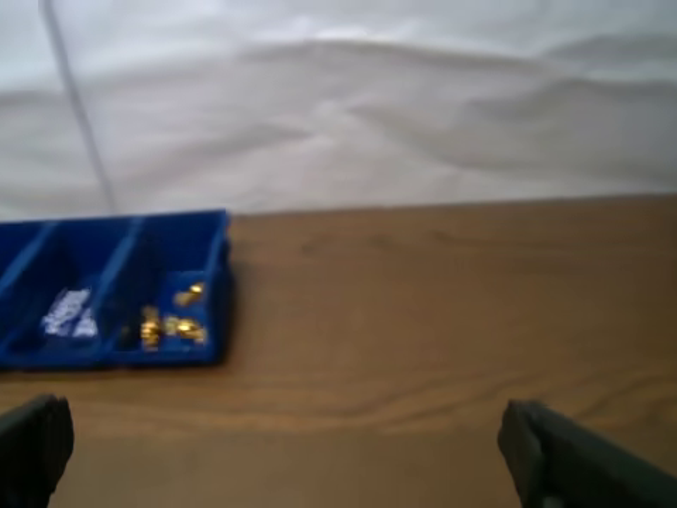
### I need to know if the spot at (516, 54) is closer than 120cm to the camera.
yes

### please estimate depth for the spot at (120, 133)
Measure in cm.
54.0cm.

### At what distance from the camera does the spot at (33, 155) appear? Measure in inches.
That's 21.7in.

